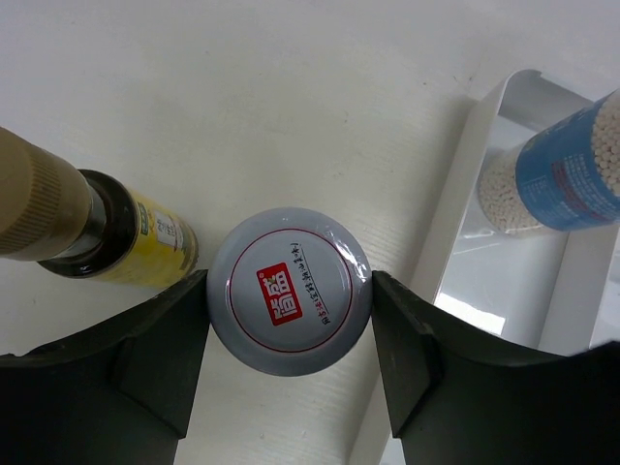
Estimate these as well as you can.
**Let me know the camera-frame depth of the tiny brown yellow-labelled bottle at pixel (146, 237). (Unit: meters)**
0.139m from the camera.

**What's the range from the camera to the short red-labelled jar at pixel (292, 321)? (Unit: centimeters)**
Roughly 12.3cm from the viewpoint.

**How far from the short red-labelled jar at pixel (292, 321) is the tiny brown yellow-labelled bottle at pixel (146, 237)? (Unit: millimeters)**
Just about 63mm.

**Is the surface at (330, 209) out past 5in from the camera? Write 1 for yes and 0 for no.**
1

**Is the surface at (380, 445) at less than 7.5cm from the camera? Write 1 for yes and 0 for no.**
0

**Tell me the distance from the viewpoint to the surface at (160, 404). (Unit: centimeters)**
Close to 9.4cm.

